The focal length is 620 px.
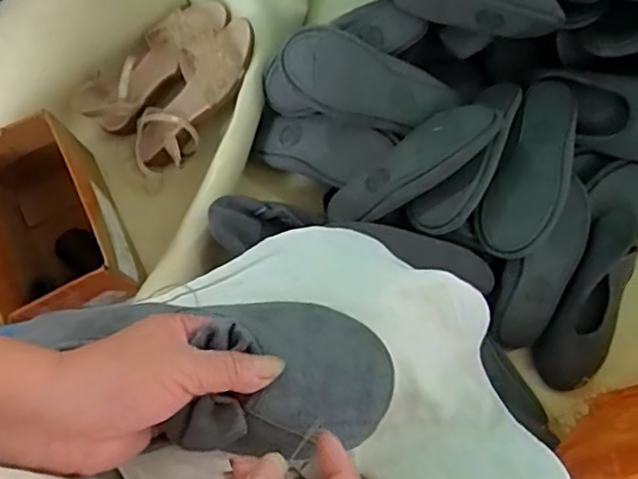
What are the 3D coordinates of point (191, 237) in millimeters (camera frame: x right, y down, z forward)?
(-162, -3, 781)

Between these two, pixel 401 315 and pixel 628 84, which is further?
pixel 628 84

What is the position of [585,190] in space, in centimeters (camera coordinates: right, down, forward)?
(35.5, -6.5, 82.0)

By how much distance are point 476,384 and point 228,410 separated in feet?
0.770

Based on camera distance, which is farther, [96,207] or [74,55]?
[74,55]

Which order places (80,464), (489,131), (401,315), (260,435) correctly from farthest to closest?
(489,131) → (401,315) → (260,435) → (80,464)

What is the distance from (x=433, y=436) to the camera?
19.03 inches

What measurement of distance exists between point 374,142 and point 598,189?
30.7cm

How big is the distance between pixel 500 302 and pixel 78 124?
65.5 centimetres

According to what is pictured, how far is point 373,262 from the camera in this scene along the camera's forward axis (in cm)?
44.9

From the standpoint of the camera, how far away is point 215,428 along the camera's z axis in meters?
0.350

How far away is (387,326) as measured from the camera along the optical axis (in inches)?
17.06

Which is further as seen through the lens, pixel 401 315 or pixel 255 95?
pixel 255 95

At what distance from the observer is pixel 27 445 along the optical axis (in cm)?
29.5

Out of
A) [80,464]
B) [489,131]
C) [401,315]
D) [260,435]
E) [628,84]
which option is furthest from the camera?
[628,84]

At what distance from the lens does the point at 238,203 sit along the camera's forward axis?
2.489 ft

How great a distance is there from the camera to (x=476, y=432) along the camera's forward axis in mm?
491

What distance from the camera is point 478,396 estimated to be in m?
0.503

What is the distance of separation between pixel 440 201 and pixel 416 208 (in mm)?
30

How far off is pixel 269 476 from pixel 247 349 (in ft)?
0.239

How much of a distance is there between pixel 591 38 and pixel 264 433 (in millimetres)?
727

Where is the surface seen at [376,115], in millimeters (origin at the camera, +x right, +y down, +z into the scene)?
(73, -158, 788)

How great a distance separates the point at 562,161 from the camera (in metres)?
0.755
